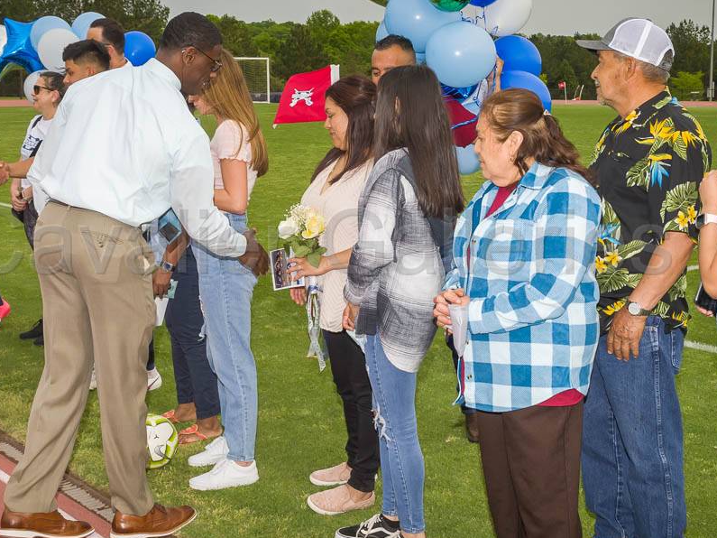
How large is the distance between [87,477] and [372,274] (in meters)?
2.36

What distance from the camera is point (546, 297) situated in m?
2.96

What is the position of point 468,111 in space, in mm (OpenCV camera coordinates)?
(697, -1000, 5531)

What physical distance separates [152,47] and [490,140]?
4283mm

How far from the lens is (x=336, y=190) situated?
4.14m

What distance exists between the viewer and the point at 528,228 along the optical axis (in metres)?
3.01

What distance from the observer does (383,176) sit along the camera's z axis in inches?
140

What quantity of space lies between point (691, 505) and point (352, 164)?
2.54 m

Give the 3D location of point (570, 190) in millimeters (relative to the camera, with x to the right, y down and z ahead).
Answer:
(718, -269, 2983)

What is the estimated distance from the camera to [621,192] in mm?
3449

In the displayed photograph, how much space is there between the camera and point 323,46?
77.9 meters

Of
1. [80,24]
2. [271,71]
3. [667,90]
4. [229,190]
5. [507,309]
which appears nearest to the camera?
[507,309]

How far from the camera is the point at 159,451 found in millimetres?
5027

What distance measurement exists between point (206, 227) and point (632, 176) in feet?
6.23

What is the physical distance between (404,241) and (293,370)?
351 centimetres

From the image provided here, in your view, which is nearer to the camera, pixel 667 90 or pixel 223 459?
pixel 667 90

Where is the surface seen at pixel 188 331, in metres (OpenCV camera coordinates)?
(-1.04, 0.39, 5.32)

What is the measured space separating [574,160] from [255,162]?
211cm

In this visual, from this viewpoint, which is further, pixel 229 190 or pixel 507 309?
pixel 229 190

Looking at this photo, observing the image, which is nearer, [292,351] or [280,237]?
[280,237]

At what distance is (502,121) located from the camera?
10.2 ft

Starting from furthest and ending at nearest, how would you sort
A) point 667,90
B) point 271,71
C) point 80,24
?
1. point 271,71
2. point 80,24
3. point 667,90

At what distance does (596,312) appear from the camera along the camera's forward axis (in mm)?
3168
